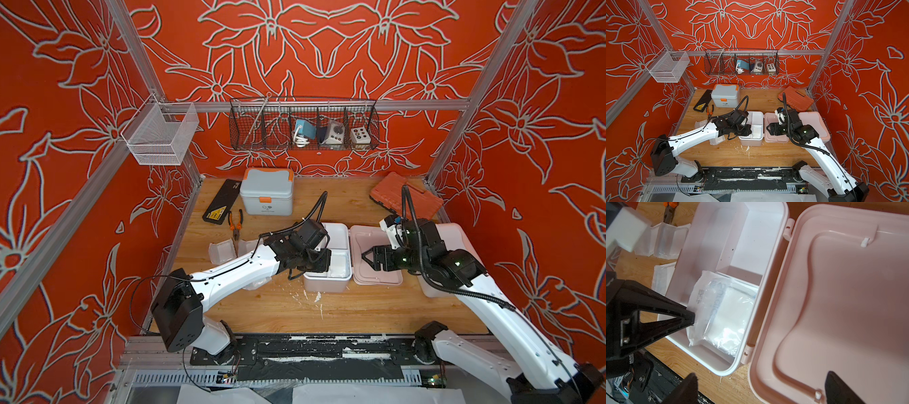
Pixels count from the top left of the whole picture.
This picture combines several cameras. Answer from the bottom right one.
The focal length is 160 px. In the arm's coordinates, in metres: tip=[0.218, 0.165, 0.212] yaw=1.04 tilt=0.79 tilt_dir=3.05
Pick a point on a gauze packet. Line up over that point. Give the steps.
Gauze packet: at (729, 309)
Spot straight below the gripper: (797, 357)
Gap right in the image ≈ -0.093 m
Gap up in the image ≈ 0.056 m
Image right, in the arm's axes = (cos(yaw), sin(yaw)) = (cos(1.04), sin(1.04)) = (0.506, 0.862)
Image up, in the arm's axes = (-sin(yaw), cos(yaw)) = (-0.862, 0.506)
Move = gap right * image right + gap up * image up = -0.093 * (0.506, 0.862) + 0.056 * (-0.862, 0.506) = (-0.095, -0.052) m
Target = tip + move = (0.218, 0.165) + (-0.095, -0.052) = (0.123, 0.113) m
Length of the move = sqrt((-0.095)^2 + (-0.052)^2) = 0.108 m
Lined up before moving (within 0.02 m)? 0.108 >= 0.02, so no
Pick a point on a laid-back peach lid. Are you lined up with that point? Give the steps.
Laid-back peach lid: at (859, 299)
Spot straight below the gripper: (797, 357)
Gap right in the image ≈ 0.070 m
Gap up in the image ≈ 0.059 m
Image right, in the arm's axes = (cos(yaw), sin(yaw)) = (cos(1.04), sin(1.04)) = (0.506, 0.862)
Image up, in the arm's axes = (-sin(yaw), cos(yaw)) = (-0.862, 0.506)
Move = gap right * image right + gap up * image up = 0.070 * (0.506, 0.862) + 0.059 * (-0.862, 0.506) = (-0.015, 0.090) m
Target = tip + move = (0.218, 0.165) + (-0.015, 0.090) = (0.203, 0.255) m
Length of the move = sqrt((-0.015)^2 + 0.090^2) = 0.091 m
Lined up (within 0.02 m)? 0.091 >= 0.02, so no
